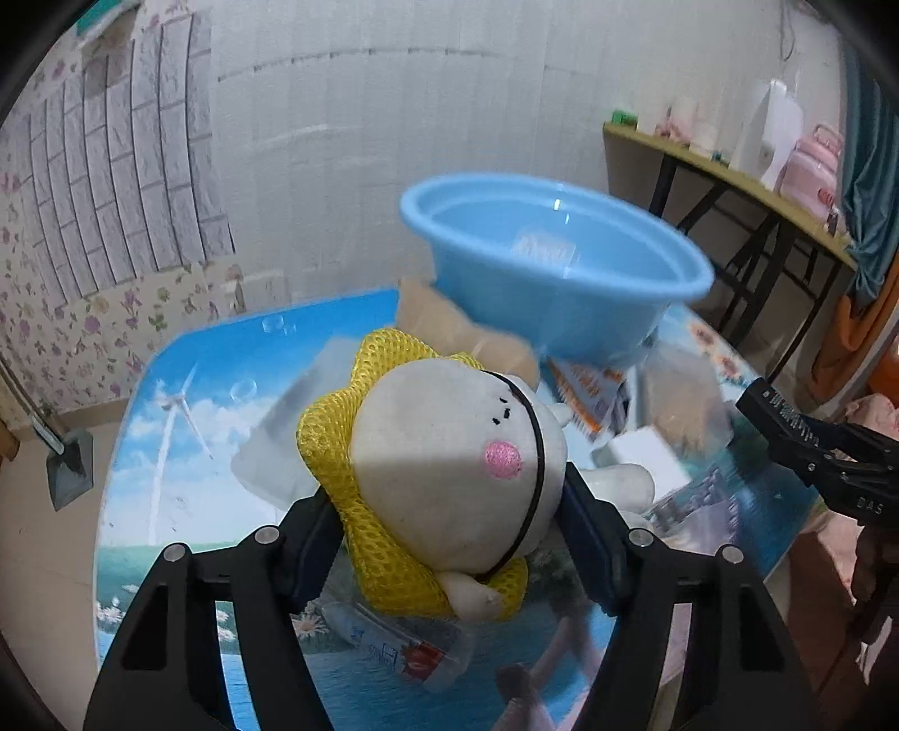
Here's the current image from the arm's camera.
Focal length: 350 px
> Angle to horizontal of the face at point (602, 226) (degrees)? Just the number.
62
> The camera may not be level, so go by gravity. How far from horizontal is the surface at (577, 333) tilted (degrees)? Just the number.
75
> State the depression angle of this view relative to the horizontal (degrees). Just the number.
42
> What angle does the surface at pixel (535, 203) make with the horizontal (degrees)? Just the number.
60
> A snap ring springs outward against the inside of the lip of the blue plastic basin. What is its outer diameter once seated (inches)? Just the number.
9.4
